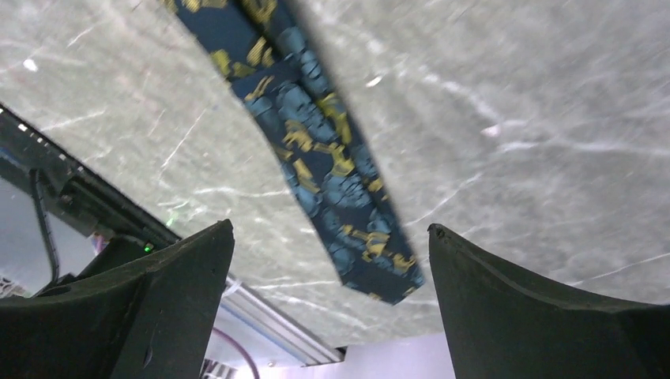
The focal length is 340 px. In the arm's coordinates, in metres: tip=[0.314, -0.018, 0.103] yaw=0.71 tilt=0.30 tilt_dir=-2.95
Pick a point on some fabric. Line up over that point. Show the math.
Fabric: pixel (247, 31)
Where the gripper would land: (370, 122)
Error right in the picture ≈ -0.066 m
Error up in the picture ≈ 0.055 m
Picture right, in the arm's axes = (cos(yaw), sin(yaw)) = (cos(0.71), sin(0.71)) = (0.758, 0.652)
Picture up, in the arm's axes = (-sin(yaw), cos(yaw)) = (-0.652, 0.758)
Move = error right · picture right + error up · picture up = -0.066 · (0.758, 0.652) + 0.055 · (-0.652, 0.758) = (-0.086, -0.001) m
Goal = tip + move = (0.314, -0.018) + (-0.086, -0.001) = (0.228, -0.019) m
Distance to move = √((-0.086)² + (-0.001)²) = 0.086 m
Already lined up (within 0.02 m)? 0.086 ≥ 0.02, so no
